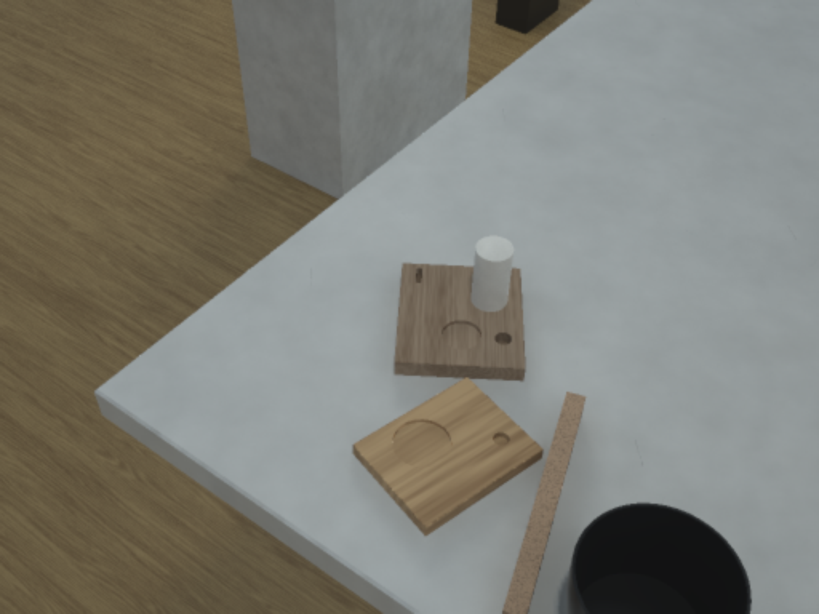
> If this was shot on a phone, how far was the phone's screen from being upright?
45°
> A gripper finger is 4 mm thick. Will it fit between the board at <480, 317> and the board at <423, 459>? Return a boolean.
true
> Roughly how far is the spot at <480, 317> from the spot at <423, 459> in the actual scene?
129 mm
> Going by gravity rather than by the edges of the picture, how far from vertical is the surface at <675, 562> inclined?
8°
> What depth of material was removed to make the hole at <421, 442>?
3 mm
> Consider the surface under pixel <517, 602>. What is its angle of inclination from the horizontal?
0°
